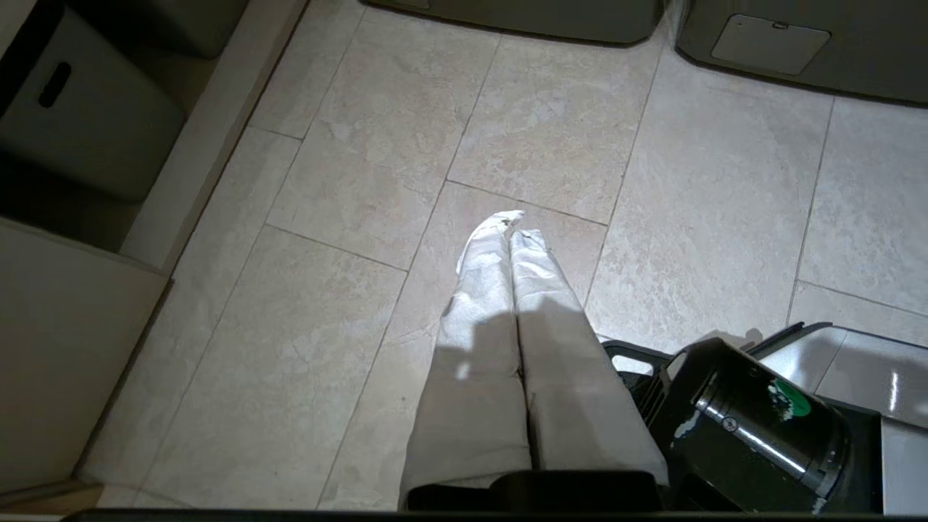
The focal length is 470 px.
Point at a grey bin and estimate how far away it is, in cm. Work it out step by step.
Position in the image: (80, 115)
Endpoints: (50, 171), (115, 48)
Size in pixels = √((115 - 50)² + (171 - 48)²) = 139 px
True size ≈ 24.9 cm
Distance from the camera = focal length · true size / size in pixels = 470 · 24.9 / 139 = 84.2 cm
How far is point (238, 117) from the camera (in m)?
1.049
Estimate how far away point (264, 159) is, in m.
1.051
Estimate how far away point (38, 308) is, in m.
0.747
